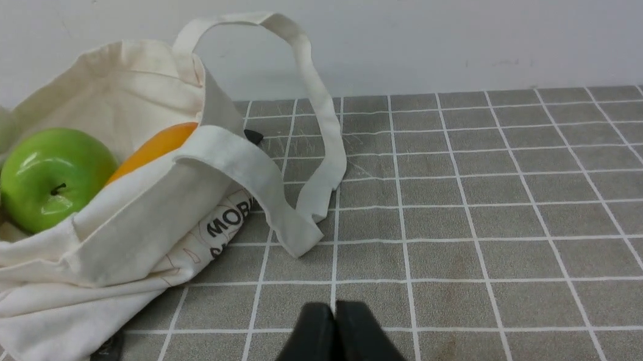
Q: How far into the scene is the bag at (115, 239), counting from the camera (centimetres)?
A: 31.8 centimetres
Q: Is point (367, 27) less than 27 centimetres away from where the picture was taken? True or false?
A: false
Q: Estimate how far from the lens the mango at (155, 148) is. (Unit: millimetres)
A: 377 millimetres
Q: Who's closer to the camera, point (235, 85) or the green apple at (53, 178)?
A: the green apple at (53, 178)
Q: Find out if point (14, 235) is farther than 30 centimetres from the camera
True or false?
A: true
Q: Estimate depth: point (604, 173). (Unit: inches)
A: 17.0 inches
